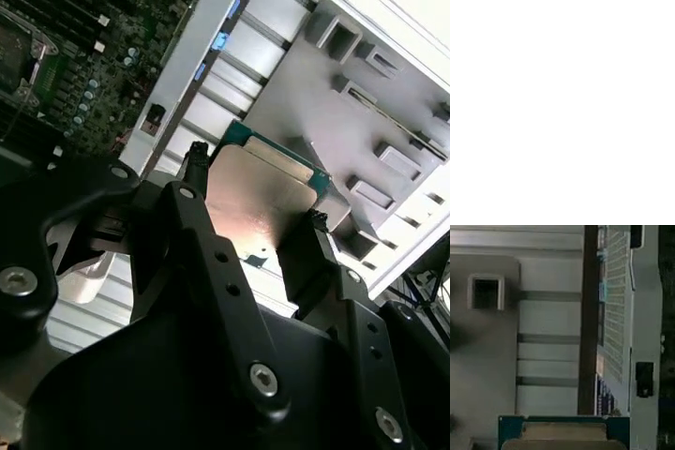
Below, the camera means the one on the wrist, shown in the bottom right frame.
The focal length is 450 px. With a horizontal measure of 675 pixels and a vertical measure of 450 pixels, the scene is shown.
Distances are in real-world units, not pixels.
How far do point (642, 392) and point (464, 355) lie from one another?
0.208 m

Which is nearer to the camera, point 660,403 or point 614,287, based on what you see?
point 614,287

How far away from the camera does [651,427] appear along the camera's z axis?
0.256 meters

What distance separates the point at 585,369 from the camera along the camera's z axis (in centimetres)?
40.7

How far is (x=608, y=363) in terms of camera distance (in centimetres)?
33.4

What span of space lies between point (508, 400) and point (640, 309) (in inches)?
8.12

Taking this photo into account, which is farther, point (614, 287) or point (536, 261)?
point (536, 261)

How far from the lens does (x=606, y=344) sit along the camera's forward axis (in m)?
0.351

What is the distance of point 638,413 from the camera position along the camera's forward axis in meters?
0.255

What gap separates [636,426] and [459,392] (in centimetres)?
20.9

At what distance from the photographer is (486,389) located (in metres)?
0.416

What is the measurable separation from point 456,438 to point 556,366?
113 millimetres

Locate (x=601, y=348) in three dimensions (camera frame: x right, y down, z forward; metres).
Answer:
(0.032, 0.009, 0.379)

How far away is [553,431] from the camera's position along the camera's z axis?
0.521 ft

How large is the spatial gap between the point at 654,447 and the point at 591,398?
15.3 cm

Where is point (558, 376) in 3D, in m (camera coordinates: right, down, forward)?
(-0.004, 0.036, 0.425)

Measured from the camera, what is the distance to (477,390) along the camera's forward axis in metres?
0.415

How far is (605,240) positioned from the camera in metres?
0.371

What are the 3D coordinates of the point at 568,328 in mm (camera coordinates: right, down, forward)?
(5, -9, 421)

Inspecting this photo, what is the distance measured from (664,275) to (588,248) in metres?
0.071
